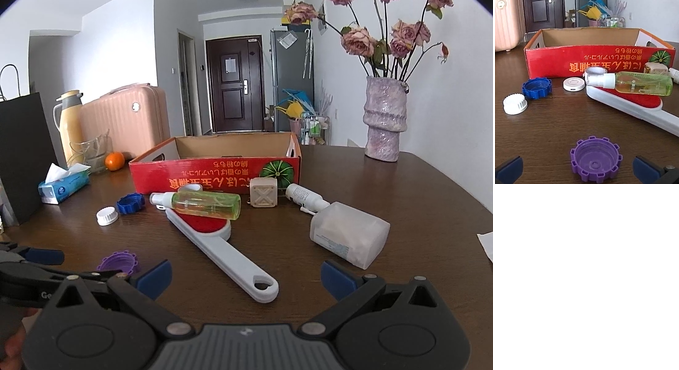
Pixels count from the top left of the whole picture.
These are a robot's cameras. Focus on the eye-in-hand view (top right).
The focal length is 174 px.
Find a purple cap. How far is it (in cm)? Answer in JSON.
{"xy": [594, 161], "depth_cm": 18.7}
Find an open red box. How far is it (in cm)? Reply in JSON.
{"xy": [600, 62], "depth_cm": 34.4}
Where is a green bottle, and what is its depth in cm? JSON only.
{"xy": [641, 80], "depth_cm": 23.5}
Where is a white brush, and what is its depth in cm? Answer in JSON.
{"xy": [644, 111], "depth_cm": 23.4}
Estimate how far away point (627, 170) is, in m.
0.18
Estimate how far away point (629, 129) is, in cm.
23.7
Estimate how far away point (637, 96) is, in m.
0.25
